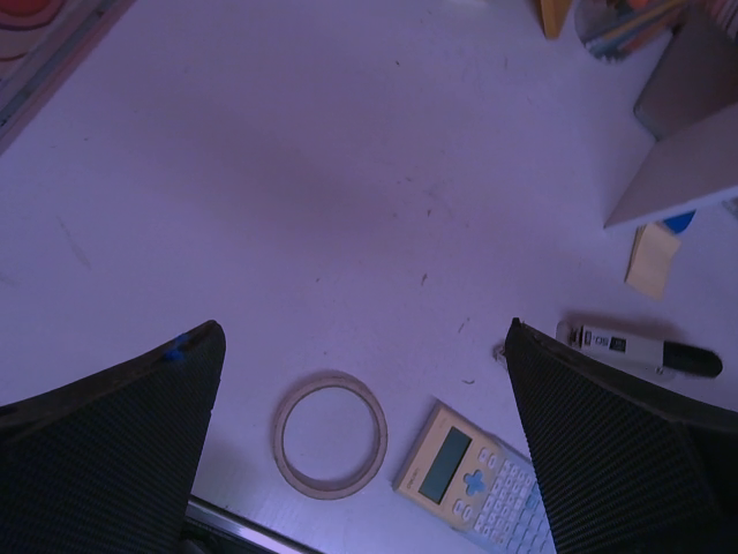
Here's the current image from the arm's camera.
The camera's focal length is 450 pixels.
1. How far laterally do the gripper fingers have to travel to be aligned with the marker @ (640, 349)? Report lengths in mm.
right 255
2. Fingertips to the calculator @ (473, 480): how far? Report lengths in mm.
287
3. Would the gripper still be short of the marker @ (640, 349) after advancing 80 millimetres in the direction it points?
yes
